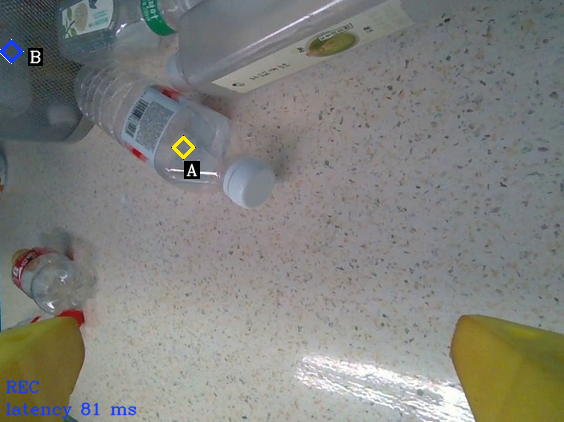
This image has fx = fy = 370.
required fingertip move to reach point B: 228 mm to the left, 43 mm up and 289 mm forward
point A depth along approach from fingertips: 172 mm
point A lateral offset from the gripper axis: 54 mm to the left
